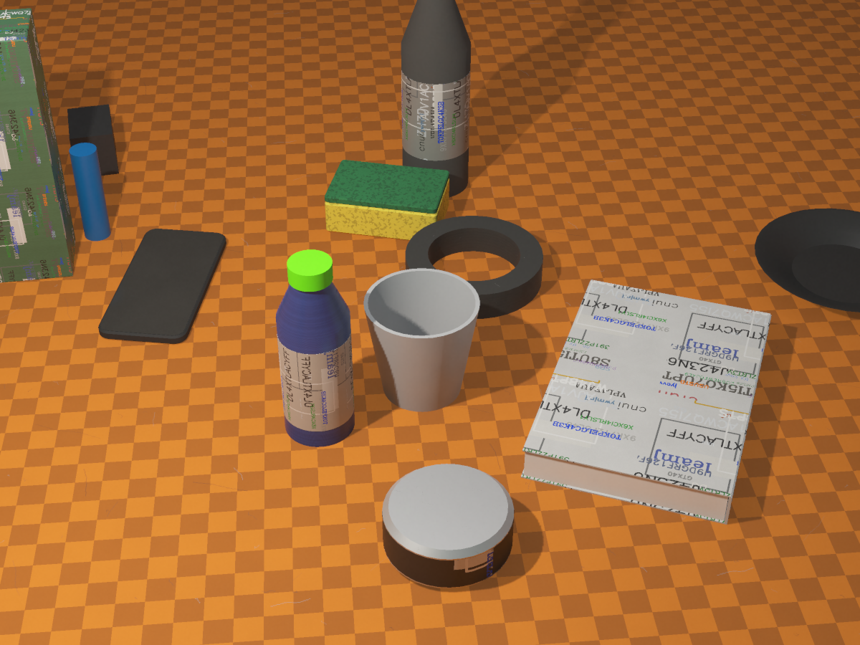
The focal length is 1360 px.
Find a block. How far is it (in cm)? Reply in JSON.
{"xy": [96, 133], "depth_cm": 123.5}
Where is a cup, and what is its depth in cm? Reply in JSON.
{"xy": [421, 358], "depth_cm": 95.7}
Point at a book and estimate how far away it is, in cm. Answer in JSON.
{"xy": [651, 401], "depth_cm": 97.0}
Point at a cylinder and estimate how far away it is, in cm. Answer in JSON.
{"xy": [89, 191], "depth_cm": 114.3}
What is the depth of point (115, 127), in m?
1.329
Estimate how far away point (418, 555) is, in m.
0.849
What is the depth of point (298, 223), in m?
1.196
